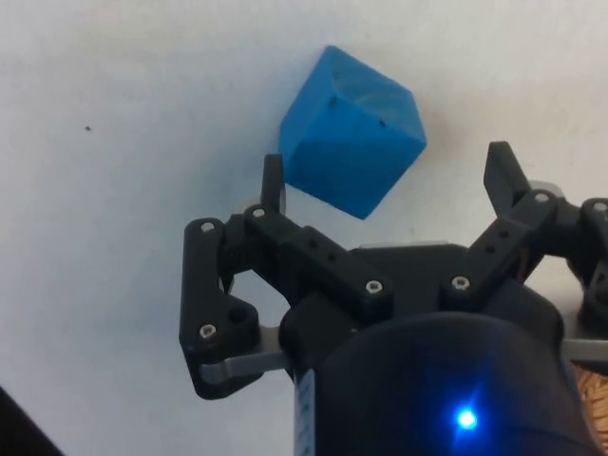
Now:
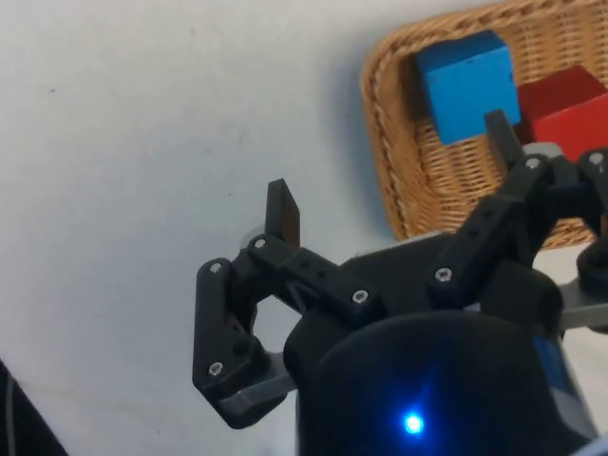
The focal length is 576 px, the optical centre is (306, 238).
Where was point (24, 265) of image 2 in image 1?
out of view
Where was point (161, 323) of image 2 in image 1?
out of view
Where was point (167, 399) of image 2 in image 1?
out of view
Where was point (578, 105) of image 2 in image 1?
out of view
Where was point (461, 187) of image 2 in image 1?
out of view
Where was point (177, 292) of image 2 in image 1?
out of view
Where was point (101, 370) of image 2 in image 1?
out of view
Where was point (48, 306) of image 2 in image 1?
out of view
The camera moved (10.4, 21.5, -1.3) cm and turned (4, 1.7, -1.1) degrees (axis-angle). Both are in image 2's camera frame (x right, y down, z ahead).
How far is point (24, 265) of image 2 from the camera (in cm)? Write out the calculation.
Match in image 1: out of view, so can't triangulate
Estimated depth ≈ 51.8 cm
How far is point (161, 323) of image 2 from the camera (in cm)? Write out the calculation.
Match in image 1: out of view, so can't triangulate
Estimated depth ≈ 56.2 cm
